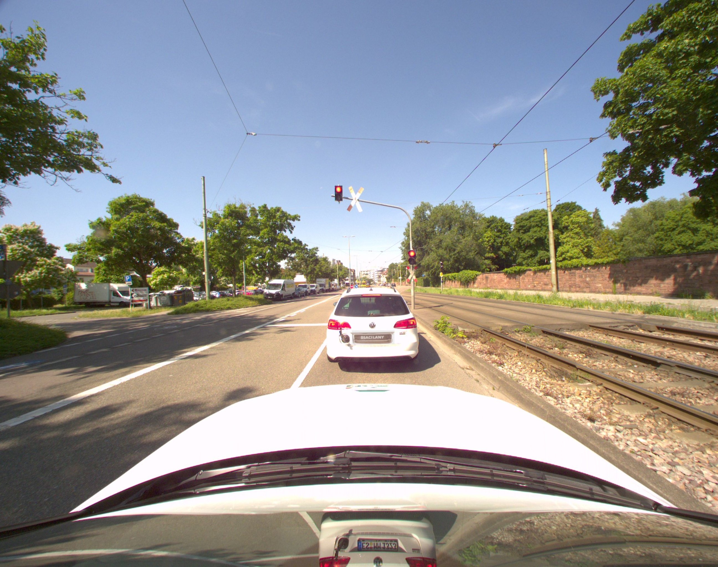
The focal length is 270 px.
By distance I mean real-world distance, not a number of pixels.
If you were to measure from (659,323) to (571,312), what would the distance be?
8.15 feet

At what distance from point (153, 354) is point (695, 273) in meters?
20.4

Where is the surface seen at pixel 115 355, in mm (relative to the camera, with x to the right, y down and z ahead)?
(-5945, 1745, 6437)

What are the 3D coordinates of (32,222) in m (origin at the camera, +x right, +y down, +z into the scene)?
(-37.60, -6.69, 30.49)

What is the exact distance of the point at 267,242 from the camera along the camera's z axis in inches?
1446

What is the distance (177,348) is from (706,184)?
19.0 m

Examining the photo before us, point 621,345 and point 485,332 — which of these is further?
point 485,332

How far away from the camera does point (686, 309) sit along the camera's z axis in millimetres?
7885

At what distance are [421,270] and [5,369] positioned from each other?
189ft

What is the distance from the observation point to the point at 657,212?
59269 mm

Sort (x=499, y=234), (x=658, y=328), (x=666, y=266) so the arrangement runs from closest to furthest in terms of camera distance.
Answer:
(x=658, y=328) → (x=666, y=266) → (x=499, y=234)

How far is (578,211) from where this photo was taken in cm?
6806

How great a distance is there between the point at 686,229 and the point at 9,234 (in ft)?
316

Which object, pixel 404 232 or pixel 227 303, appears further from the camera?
pixel 404 232

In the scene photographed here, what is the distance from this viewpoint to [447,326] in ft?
25.8

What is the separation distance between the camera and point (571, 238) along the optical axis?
69.1m

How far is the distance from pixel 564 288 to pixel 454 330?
1736 centimetres

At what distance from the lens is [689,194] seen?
10.9m

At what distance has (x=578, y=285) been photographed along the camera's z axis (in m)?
18.6

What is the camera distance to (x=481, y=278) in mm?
34667

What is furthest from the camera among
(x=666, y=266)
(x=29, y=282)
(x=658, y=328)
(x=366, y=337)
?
(x=29, y=282)

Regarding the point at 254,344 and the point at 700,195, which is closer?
the point at 254,344

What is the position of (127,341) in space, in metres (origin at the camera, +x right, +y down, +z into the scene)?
(-7.58, 1.89, 8.61)
